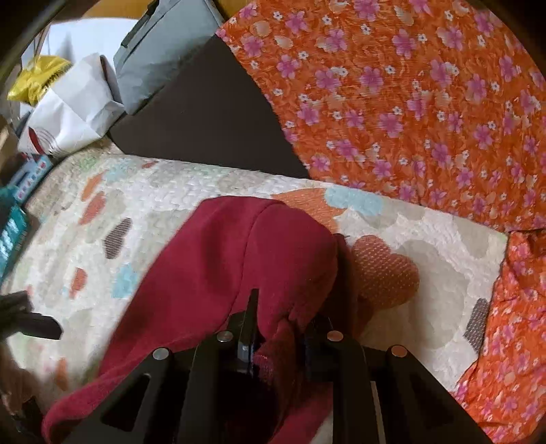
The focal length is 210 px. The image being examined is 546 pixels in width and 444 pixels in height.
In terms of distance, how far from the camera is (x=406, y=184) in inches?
10.37

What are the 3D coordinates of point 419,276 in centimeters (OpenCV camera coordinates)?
(16.9, 4.0, 19.9)

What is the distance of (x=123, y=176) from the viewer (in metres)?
0.388

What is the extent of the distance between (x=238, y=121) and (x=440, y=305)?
0.385m

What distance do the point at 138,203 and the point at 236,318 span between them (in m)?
0.344

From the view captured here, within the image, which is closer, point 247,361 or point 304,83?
point 247,361

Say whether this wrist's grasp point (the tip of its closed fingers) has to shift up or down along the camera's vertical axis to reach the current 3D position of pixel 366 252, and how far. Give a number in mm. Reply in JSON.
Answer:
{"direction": "up", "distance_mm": 24}

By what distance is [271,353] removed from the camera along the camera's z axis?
0.068 m

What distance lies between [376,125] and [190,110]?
1.037 feet

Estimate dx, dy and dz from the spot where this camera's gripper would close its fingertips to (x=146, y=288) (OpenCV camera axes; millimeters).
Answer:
(-117, 5, 34)

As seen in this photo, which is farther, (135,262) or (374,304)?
(135,262)

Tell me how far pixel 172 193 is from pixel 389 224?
339 millimetres

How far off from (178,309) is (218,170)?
0.900 ft

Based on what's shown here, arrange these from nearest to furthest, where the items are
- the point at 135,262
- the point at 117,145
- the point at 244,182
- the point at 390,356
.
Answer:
the point at 390,356 < the point at 135,262 < the point at 244,182 < the point at 117,145

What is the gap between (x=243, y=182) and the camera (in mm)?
323

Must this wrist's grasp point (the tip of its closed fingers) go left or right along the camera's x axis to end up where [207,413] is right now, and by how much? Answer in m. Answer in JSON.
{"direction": "left", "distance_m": 0.018}

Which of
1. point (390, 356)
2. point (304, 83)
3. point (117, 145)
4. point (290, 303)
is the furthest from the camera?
point (117, 145)

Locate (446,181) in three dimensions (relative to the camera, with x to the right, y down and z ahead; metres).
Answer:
(0.250, -0.087, 0.221)

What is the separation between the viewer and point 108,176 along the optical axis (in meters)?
0.397

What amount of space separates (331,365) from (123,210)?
0.410 m

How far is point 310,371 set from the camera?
6.4 cm

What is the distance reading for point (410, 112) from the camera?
178 millimetres

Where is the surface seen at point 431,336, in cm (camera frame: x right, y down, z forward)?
(16.8, 10.0, 16.1)

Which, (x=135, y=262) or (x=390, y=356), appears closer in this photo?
(x=390, y=356)

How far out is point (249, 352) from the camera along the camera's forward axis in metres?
0.067

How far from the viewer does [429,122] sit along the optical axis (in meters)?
0.174

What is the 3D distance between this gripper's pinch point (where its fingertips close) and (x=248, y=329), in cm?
5.4
